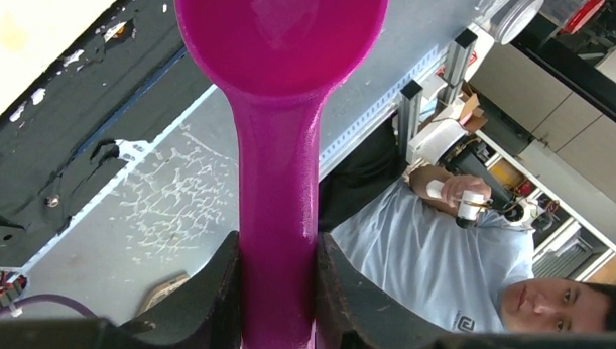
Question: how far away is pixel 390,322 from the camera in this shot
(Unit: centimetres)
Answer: Approximately 7.9 cm.

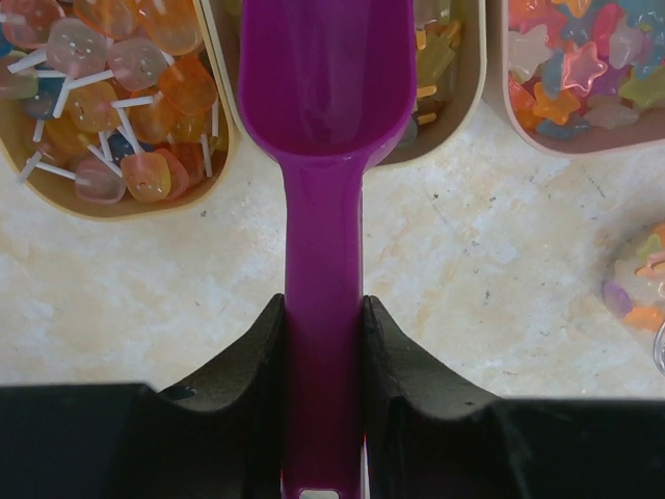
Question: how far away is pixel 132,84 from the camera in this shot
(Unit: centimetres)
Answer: Approximately 18.3 cm.

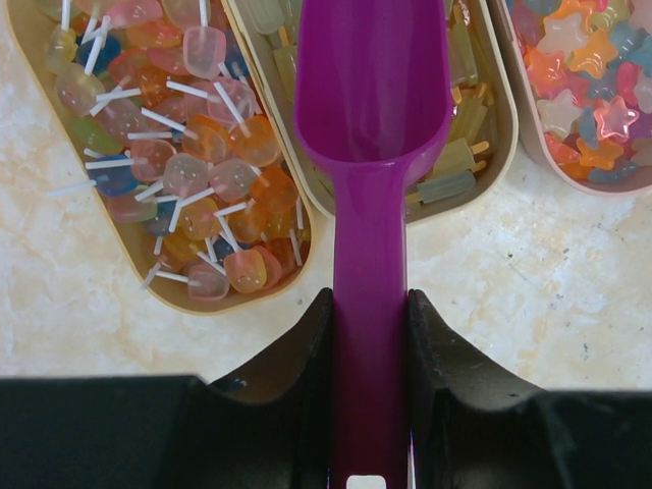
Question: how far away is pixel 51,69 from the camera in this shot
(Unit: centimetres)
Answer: Approximately 22.0 cm.

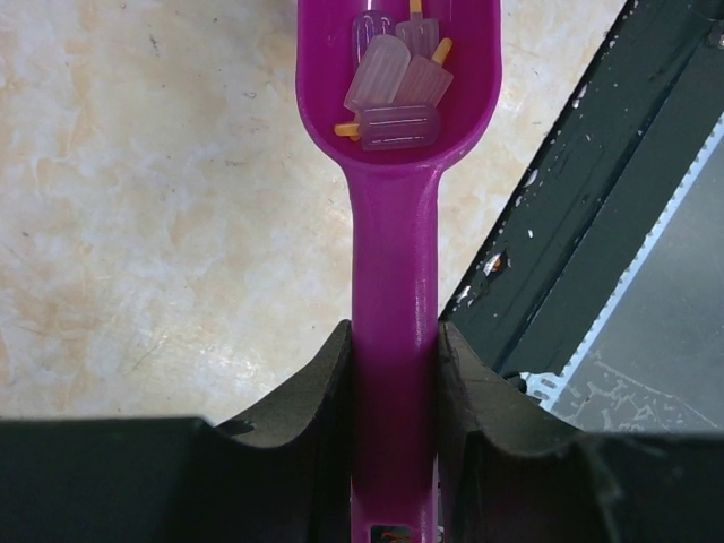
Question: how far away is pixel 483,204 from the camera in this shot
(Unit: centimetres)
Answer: Approximately 33.1 cm.

